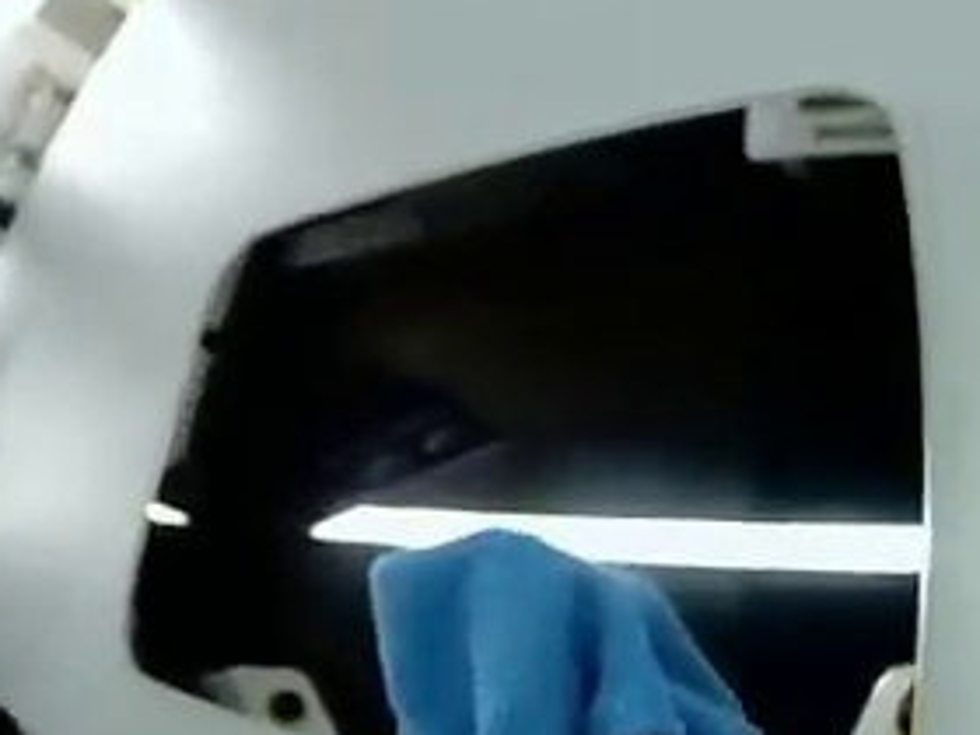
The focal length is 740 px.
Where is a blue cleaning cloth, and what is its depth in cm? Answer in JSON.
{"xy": [544, 673], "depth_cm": 10.7}
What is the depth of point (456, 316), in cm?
18.6
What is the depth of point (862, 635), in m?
0.111
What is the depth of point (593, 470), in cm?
15.0
